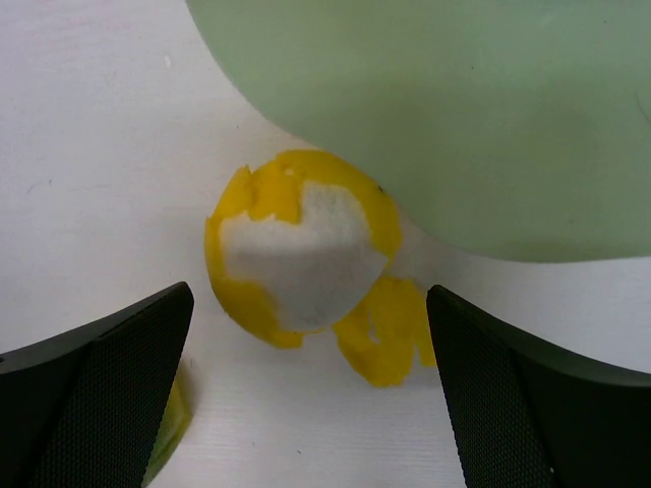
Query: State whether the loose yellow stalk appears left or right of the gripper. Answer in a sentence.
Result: Aligning the TCP with the loose yellow stalk requires a shift to the right.
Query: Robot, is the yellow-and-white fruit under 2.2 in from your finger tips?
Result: yes
